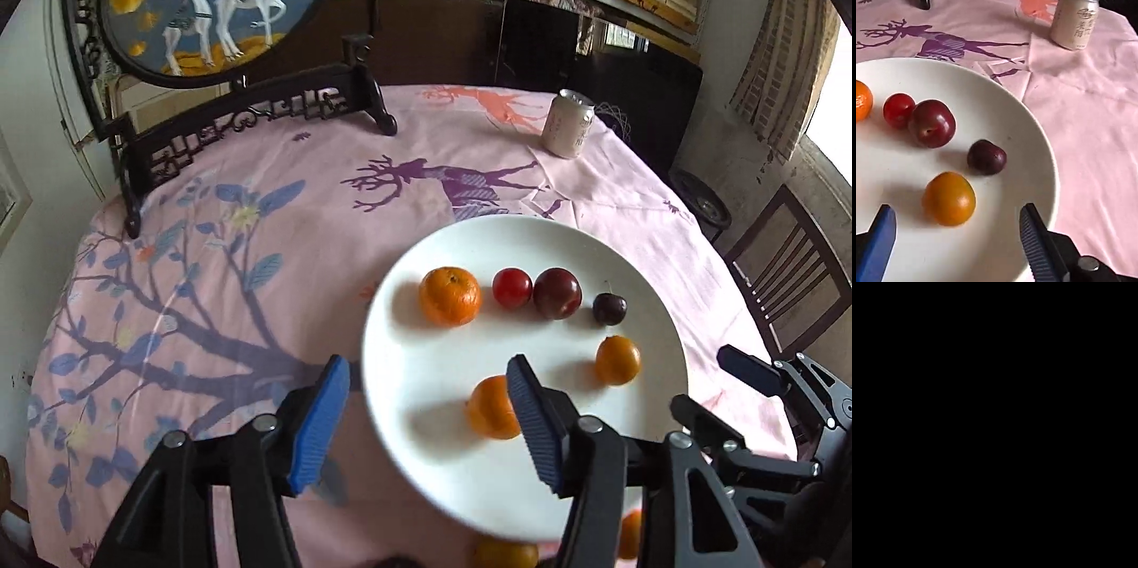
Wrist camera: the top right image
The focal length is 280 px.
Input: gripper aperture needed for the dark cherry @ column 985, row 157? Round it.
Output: About 3 cm.
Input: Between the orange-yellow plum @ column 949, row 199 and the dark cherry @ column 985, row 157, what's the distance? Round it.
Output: About 5 cm.
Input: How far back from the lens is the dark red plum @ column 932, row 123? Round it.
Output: About 22 cm.
